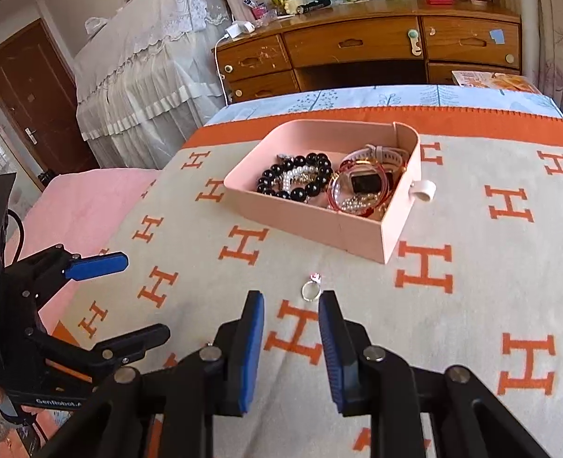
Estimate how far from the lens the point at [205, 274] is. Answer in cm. 28.0 centimeters.
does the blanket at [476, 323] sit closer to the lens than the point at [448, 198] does Yep.
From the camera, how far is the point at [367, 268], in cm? 22.3 centimeters.
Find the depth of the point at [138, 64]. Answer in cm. 119.2 centimeters.
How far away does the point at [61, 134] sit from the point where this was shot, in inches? 92.5 inches.
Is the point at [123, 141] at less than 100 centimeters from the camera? Nope.
